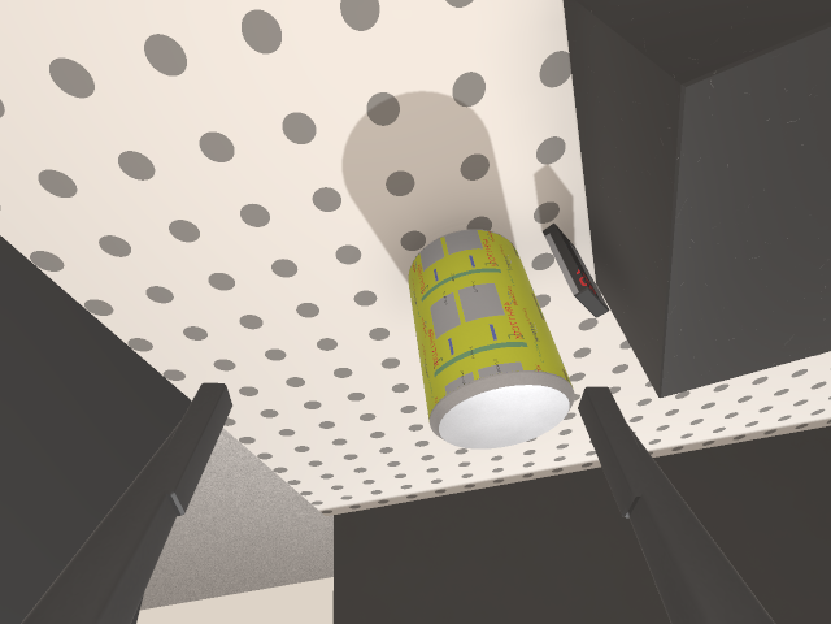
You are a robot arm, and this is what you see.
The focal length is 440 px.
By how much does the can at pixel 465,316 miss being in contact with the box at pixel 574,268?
2 cm

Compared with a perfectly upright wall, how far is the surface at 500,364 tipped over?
0°

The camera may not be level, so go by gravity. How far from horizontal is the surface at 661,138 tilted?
90°

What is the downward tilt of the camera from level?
41°

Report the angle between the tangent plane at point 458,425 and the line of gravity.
90°

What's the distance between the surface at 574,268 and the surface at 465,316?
7 cm

